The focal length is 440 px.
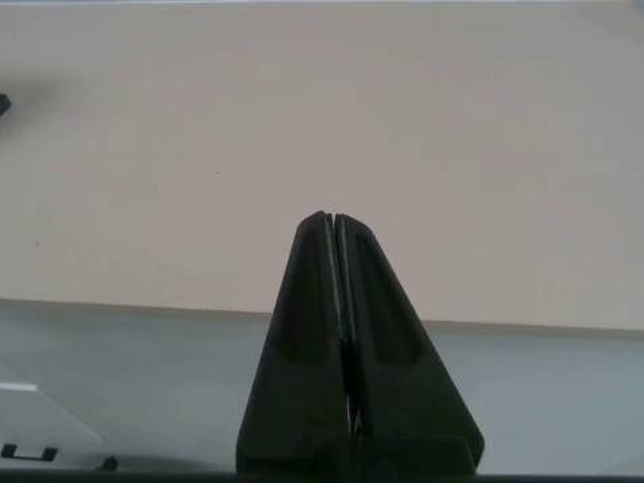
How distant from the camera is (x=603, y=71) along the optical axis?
554 millimetres

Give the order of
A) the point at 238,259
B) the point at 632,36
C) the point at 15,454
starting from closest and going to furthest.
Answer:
1. the point at 238,259
2. the point at 632,36
3. the point at 15,454

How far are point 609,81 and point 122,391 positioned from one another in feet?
2.263

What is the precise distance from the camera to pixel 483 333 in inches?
13.12

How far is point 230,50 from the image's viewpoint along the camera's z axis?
594mm

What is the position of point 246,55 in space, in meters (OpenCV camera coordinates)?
(-0.102, -0.249, 0.583)

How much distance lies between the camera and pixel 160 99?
1.678ft

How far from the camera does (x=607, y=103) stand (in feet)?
1.668

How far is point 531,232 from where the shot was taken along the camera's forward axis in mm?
381

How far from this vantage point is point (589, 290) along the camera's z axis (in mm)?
344

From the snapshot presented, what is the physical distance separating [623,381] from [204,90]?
1.694ft

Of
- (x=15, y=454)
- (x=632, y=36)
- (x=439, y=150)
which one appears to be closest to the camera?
(x=439, y=150)

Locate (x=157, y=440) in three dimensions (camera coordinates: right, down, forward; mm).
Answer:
(-263, 318, 684)

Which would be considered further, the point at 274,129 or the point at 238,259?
the point at 274,129

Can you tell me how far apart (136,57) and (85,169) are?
0.236 metres

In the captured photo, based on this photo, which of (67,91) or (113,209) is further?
(67,91)

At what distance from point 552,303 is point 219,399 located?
373mm

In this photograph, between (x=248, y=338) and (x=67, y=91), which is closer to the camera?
(x=248, y=338)

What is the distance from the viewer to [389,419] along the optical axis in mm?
69

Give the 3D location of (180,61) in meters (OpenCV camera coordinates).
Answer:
(-0.189, -0.240, 0.574)

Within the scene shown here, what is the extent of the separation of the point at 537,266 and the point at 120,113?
459mm

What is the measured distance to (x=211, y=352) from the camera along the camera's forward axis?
16.11 inches

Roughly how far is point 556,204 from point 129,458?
828 mm
